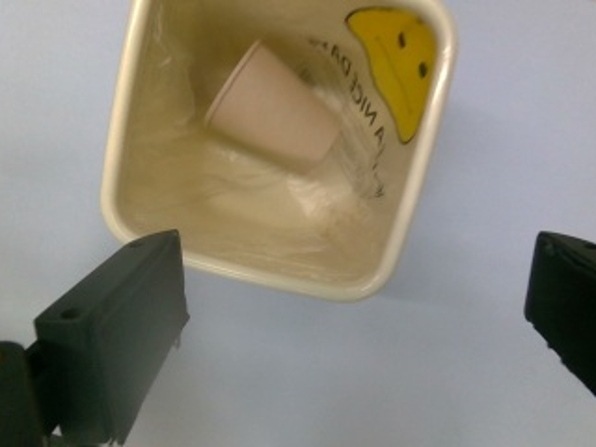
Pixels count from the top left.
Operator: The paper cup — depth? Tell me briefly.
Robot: Looking through the camera, the paper cup is about 289 millimeters away.
